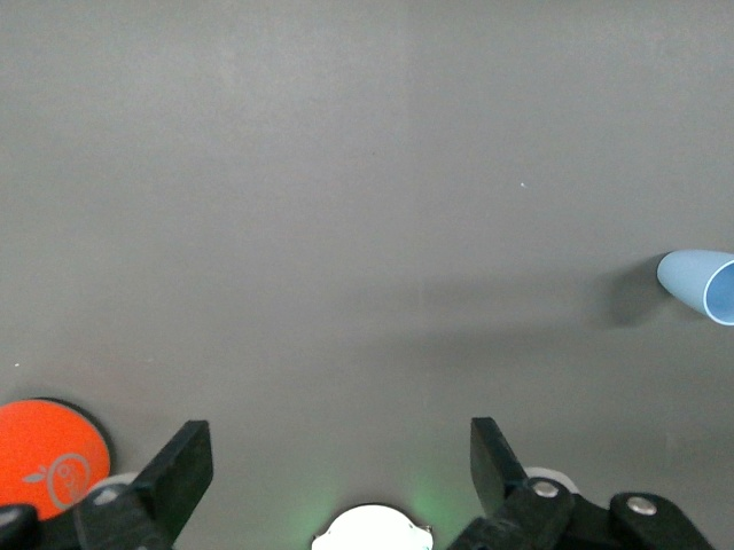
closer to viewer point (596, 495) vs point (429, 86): point (429, 86)
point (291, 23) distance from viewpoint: 0.506 meters
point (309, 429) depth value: 0.639 meters
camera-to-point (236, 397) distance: 0.625 meters
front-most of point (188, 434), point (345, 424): point (188, 434)
